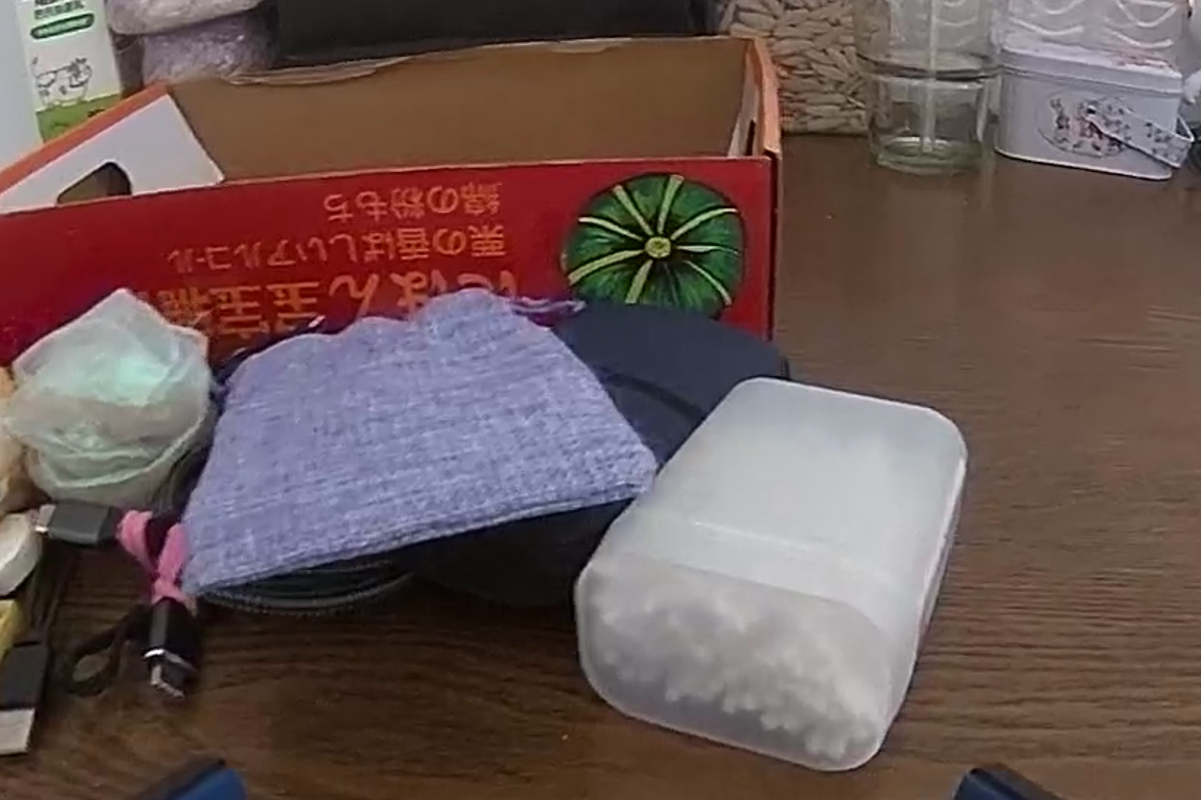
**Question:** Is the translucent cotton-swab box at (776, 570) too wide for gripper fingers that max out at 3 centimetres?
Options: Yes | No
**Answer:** Yes

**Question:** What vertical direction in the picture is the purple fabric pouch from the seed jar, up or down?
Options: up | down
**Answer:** down

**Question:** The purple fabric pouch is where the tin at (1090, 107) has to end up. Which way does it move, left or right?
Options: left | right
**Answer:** left

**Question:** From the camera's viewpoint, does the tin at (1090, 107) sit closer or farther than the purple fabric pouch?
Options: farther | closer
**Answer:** farther

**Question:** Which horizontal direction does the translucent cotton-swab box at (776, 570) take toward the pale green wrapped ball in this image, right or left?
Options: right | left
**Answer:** left

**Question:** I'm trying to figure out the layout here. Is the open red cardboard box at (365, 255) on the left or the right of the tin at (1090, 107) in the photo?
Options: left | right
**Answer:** left

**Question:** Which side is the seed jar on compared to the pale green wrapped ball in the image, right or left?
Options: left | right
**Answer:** right

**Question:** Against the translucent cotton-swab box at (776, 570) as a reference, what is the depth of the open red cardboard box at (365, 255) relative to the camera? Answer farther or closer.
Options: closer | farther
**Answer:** farther

